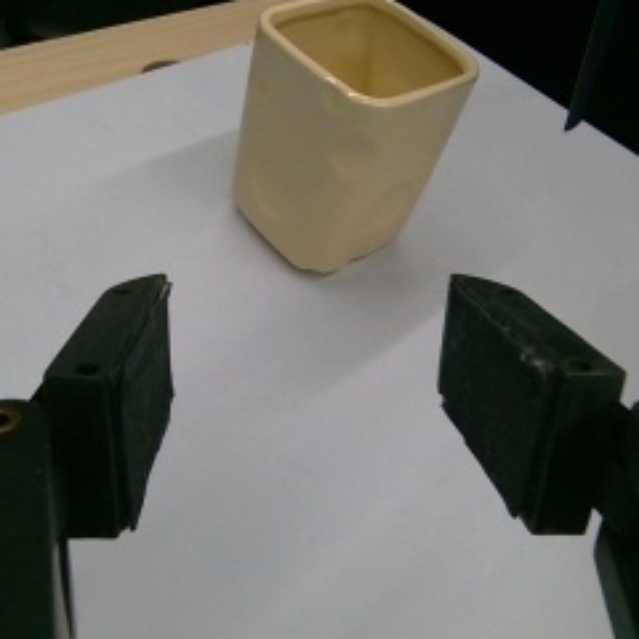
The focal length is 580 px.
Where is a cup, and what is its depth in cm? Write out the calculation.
Pixel: (363, 75)
Endpoints: (248, 88), (430, 174)
Size in pixels = √((430 - 248)² + (174 - 88)²) = 201 px
True size ≈ 9.8 cm
Distance = focal length · true size / size in pixels = 580 · 9.8 / 201 = 28.3 cm
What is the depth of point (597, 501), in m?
0.078
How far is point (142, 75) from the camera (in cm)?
39.9
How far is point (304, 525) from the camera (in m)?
0.233
